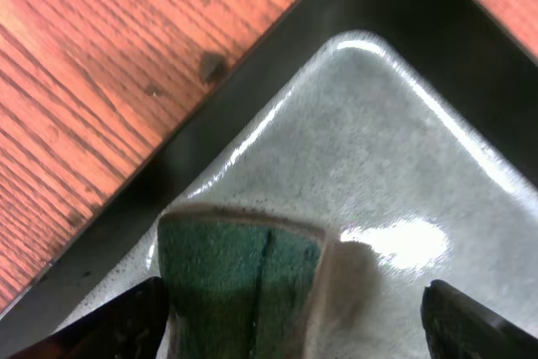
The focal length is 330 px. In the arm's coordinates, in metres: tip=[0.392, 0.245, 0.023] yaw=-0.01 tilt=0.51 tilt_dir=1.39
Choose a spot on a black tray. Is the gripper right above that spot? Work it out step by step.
Black tray: at (444, 34)
Where the gripper would land: (292, 295)
Gap right in the image ≈ 0.046 m
Gap up in the image ≈ 0.080 m
Image right, in the arm's axes = (cos(yaw), sin(yaw)) = (cos(-0.01), sin(-0.01)) = (1.000, -0.010)
Image up, in the arm's axes = (-sin(yaw), cos(yaw)) = (0.010, 1.000)
Move = gap right · image right + gap up · image up = 0.046 · (1.000, -0.010) + 0.080 · (0.010, 1.000) = (0.047, 0.080) m
Goal = tip + move = (0.392, 0.245) + (0.047, 0.080) = (0.439, 0.325) m
Length of the move = √(0.047² + 0.080²) = 0.093 m
Lined up (within 0.02 m)? 0.093 ≥ 0.02, so no
